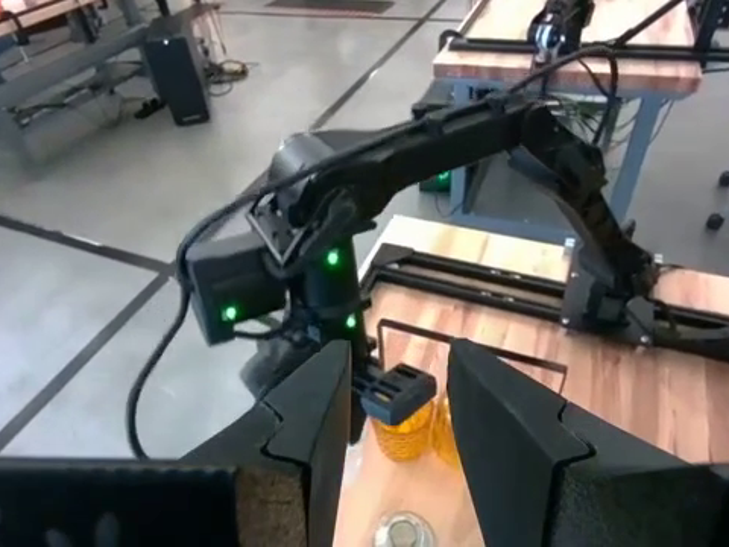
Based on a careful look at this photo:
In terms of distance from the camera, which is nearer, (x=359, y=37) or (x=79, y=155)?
(x=79, y=155)

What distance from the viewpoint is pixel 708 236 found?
2.048m

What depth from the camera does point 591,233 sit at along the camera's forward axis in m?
0.538

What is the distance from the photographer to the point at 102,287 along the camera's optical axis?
2252 mm

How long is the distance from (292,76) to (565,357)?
382.2 centimetres

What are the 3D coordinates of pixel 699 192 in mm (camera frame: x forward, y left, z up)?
(2277, -1554, 377)

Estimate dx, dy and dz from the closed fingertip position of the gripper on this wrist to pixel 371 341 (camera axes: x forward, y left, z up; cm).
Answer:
(31.5, 0.3, -3.8)

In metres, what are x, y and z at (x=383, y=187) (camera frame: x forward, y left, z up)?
(0.349, -0.013, 0.061)

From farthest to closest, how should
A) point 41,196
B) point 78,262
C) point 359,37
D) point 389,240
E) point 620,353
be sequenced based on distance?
1. point 359,37
2. point 41,196
3. point 78,262
4. point 389,240
5. point 620,353

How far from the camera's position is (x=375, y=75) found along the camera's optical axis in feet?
12.692

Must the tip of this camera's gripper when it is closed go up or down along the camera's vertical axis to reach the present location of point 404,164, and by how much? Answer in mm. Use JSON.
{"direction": "up", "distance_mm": 98}

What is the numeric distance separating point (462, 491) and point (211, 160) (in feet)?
9.583

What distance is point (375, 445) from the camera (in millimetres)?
587

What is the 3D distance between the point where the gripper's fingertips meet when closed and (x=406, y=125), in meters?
0.294

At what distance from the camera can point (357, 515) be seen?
1.734 ft

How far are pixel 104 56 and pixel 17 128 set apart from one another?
0.747 metres

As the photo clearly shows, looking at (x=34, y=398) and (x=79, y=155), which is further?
(x=79, y=155)

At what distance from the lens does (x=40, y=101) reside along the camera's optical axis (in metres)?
3.274

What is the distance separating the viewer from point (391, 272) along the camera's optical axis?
0.853 m

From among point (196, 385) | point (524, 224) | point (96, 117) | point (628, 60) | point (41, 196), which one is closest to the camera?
point (628, 60)

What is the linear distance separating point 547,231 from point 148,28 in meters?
3.057

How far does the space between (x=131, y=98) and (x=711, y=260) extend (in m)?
3.825

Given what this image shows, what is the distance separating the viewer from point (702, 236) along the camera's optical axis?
2052 millimetres

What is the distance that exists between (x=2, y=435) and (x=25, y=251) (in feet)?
3.829

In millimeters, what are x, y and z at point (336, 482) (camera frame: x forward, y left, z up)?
(85, 5, -36)

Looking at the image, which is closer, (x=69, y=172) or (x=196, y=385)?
(x=196, y=385)

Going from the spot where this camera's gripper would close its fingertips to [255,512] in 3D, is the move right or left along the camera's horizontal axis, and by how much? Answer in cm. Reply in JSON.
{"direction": "left", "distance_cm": 1.7}
